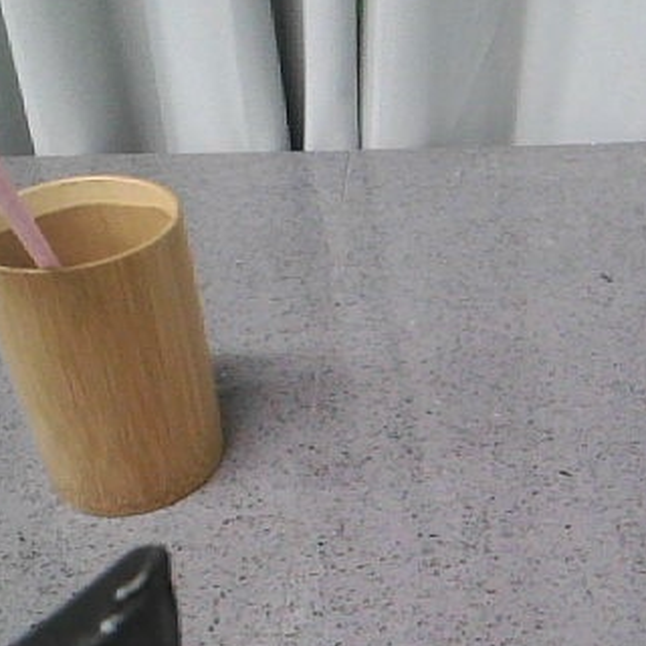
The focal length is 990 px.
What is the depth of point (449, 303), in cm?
57.9
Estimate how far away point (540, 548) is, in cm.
42.4
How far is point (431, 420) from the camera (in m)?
0.49
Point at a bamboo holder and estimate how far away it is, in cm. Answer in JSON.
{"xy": [101, 338], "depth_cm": 38.6}
